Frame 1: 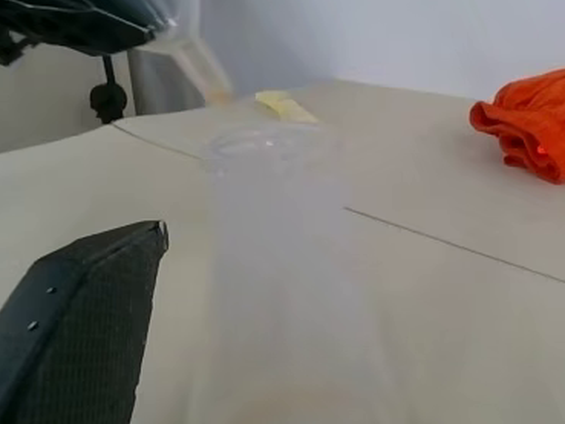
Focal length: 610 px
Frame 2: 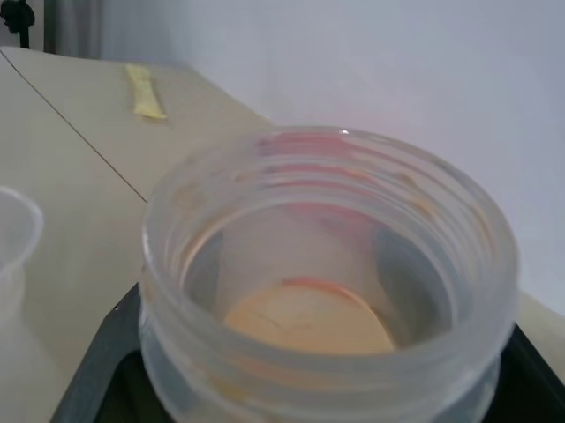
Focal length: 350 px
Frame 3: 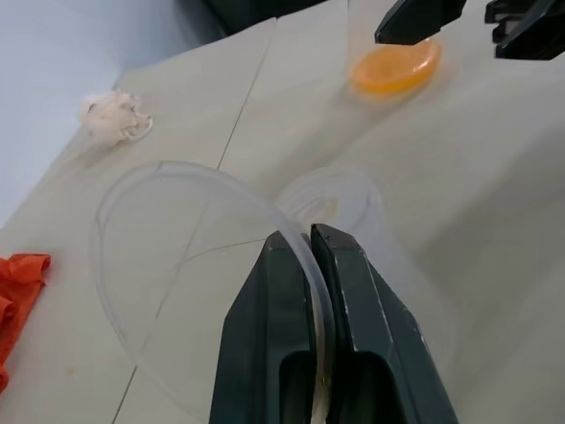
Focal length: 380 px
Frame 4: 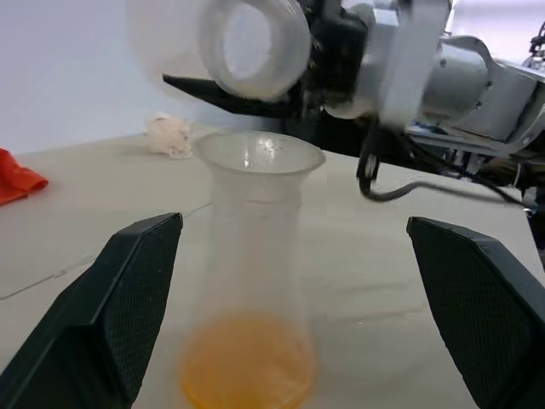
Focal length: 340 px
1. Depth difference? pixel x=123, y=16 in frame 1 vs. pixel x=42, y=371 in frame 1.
14.5 centimetres
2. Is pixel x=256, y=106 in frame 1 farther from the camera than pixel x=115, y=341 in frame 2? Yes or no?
yes
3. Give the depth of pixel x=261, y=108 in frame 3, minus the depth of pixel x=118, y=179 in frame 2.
9.3 centimetres
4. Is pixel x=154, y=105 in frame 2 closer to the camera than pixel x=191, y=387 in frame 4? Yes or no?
no
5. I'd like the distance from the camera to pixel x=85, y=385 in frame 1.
7.2 centimetres
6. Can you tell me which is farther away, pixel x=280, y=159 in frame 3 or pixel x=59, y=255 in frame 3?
pixel x=59, y=255 in frame 3
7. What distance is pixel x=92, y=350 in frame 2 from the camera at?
6.5 centimetres
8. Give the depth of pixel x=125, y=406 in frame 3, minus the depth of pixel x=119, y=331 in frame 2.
20.2 centimetres
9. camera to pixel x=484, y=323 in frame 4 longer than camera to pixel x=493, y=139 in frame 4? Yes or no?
no
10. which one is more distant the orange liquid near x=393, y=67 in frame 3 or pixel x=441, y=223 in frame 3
the orange liquid near x=393, y=67 in frame 3
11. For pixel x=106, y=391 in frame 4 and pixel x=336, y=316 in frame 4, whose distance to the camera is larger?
pixel x=336, y=316 in frame 4
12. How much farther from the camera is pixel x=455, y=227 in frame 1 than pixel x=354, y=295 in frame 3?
36.8 centimetres
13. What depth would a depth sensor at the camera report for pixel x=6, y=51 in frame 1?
24.6 centimetres
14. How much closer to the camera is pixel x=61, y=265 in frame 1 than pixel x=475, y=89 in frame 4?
13.5 centimetres
